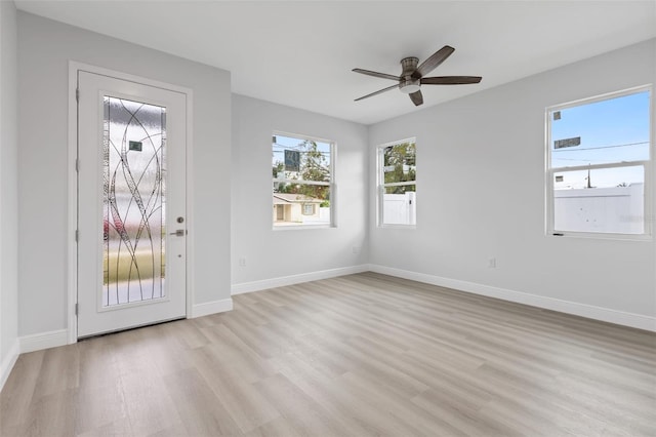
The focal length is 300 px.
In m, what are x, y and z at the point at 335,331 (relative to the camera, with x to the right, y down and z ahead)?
(0.08, 1.14, 3.07)

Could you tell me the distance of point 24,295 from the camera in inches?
103

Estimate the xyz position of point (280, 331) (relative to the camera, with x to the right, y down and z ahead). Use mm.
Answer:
(-481, 1144, 3074)

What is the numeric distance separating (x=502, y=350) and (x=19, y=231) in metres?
4.25

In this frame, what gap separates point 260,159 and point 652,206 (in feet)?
15.5

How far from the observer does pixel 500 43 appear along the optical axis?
312cm

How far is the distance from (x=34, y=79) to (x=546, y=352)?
5.02 meters

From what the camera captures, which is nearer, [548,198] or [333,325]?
[333,325]

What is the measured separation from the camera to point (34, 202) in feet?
8.71

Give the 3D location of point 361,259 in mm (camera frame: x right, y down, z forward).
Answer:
(674, 820, 6164)

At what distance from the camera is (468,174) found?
4.62m

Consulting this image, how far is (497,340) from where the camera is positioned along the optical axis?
9.36 ft

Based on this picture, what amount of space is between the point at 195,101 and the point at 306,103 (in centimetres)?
192

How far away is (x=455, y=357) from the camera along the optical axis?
250cm

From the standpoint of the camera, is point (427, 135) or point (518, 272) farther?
point (427, 135)

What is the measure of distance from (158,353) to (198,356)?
14.5 inches

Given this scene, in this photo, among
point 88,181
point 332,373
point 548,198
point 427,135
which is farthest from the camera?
point 427,135

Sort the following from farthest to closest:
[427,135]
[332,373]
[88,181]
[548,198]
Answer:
[427,135]
[548,198]
[88,181]
[332,373]

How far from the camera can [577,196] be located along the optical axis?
11.8ft

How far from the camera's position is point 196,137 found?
11.5 feet

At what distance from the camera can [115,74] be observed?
3021 mm

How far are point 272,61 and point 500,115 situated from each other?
10.3 ft

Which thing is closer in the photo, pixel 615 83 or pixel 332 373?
pixel 332 373
